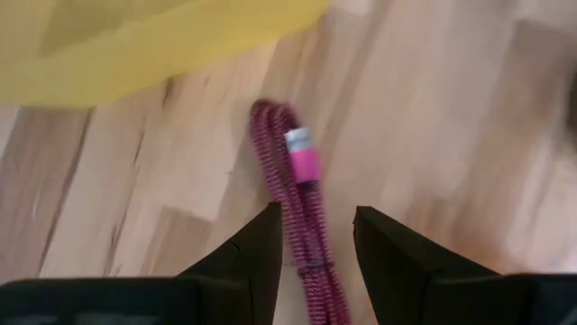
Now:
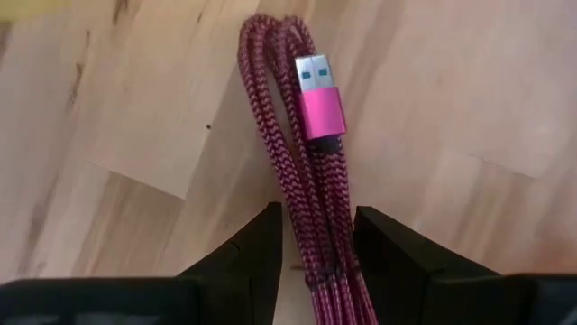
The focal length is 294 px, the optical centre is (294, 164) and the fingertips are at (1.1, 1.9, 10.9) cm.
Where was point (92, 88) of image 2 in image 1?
[150, 149]
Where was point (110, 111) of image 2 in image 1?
[162, 164]
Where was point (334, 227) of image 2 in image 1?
[314, 237]
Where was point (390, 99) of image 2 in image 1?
[350, 152]
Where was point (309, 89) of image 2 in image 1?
[296, 150]
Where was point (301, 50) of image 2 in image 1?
[291, 123]
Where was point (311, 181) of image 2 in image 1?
[299, 205]
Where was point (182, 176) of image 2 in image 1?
[211, 207]
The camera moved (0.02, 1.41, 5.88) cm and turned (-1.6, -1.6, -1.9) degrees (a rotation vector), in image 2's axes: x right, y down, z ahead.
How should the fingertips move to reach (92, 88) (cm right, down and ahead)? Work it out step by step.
Same point in image 1: (150, 149)
Lens distortion: small
Without the rotation = (150, 149) rotated by (1.6, 1.6, 1.9) degrees = (160, 136)
Shift in x = 160 - 92 = 68 px
Pixels from centre = 160 - 294 = -134 px
Depth = (focal length × move right - pixels from centre × move ahead) / shift = (294 × 0.02 - (-134) × 5.88) / 68 = (5.88 - (-787.92)) / 68 = 793.8 / 68 = 11.7 cm
Right of the camera ≈ -8.2 cm
Down from the camera ≈ -3.1 cm
Offset = (right, down, depth) - fingertips = (-8.2, -3.1, 11.7) - (1.1, 1.9, 10.9) = (-9.3, -5.0, 0.8) cm
If I closed now, would that point be between the fingertips? no
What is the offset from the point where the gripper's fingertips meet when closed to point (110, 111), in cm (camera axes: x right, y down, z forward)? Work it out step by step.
Same point in image 1: (162, 164)
Lens distortion: small
Without the rotation = (162, 164) rotated by (1.6, 1.6, 1.9) degrees = (172, 152)
Shift in x = 172 - 110 = 62 px
Pixels from centre = 172 - 294 = -122 px
Depth = (focal length × move right - pixels from centre × move ahead) / shift = (294 × 0.02 - (-122) × 5.88) / 62 = (5.88 - (-717.36)) / 62 = 723.24 / 62 = 11.7 cm
Right of the camera = (x - centre x) × depth / focal length = (110 - 294) × 11.7 / 294 = -7.3 cm
Down from the camera = (y - centre y) × depth / focal length = (111 - 164) × 11.7 / 294 = -2.1 cm
Offset = (right, down, depth) - fingertips = (-7.3, -2.1, 11.7) - (1.1, 1.9, 10.9) = (-8.4, -4.0, 0.8) cm
If I closed now, would that point be between the fingertips? no
